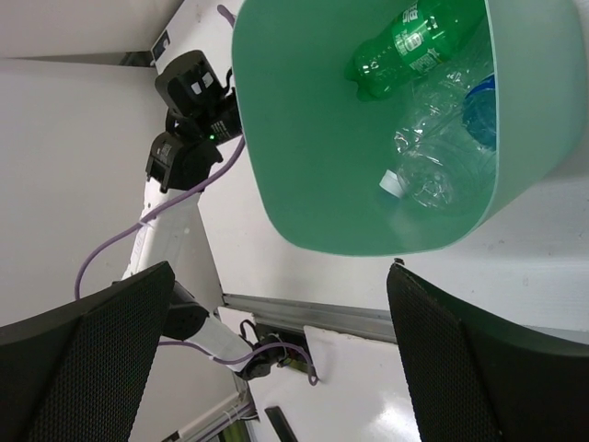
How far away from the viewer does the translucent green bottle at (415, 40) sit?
Approximately 31.5 cm

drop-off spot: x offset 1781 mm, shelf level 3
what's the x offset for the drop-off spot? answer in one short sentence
the x offset is 1781 mm.

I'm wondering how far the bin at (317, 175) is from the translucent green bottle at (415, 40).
Approximately 14.7 cm

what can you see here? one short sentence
there's a green bin with plastic bottles in it, a white and black robot arm with a purple cable, white table surfaces and two dark gripper fingers.

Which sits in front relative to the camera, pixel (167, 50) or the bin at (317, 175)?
The bin at (317, 175)

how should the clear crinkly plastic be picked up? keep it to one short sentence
grip it gently since it's thin and squashes easily, and lift it clear of the sides.

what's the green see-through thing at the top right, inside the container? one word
bottle

